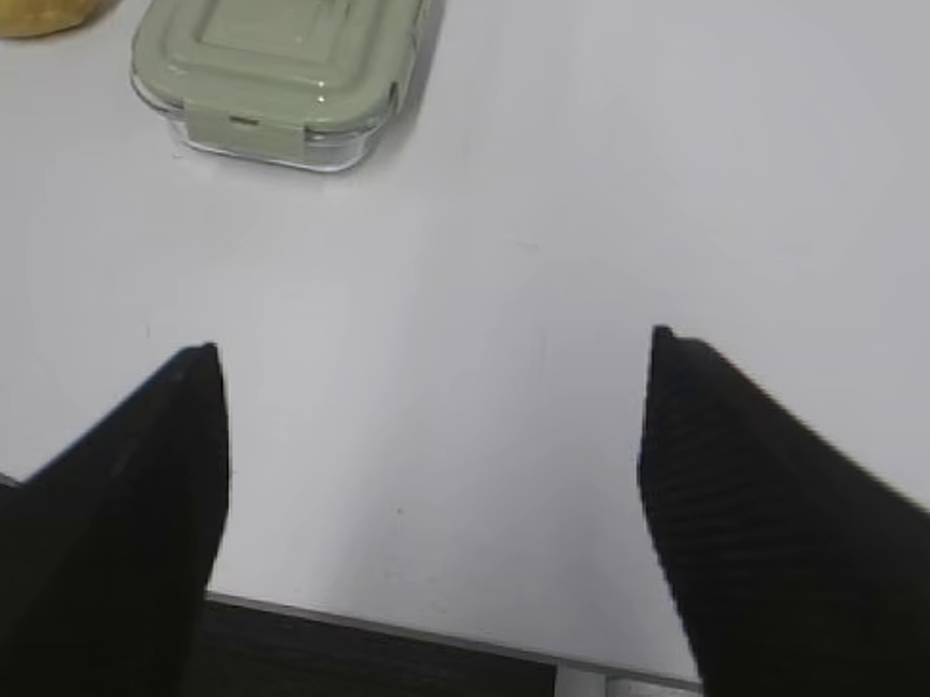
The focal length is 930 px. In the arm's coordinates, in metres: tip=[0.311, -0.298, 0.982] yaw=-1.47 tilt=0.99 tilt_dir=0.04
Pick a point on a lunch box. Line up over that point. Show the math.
Lunch box: at (288, 12)
Where the gripper would land: (369, 648)
Gap right in the image: about -0.040 m
Gap up in the image: about 0.227 m
Image right, in the arm's axes = (cos(yaw), sin(yaw)) = (cos(-1.47), sin(-1.47)) = (0.101, -0.995)
Image up, in the arm's axes = (-sin(yaw), cos(yaw)) = (0.995, 0.101)
Move = gap right * image right + gap up * image up = -0.040 * (0.101, -0.995) + 0.227 * (0.995, 0.101) = (0.222, 0.063) m
New position = tip + move = (0.311, -0.298) + (0.222, 0.063) = (0.533, -0.235) m
Distance to move = sqrt(0.222^2 + 0.063^2) = 0.231 m
Lined up already (within 0.02 m)? 0.231 >= 0.02, so no
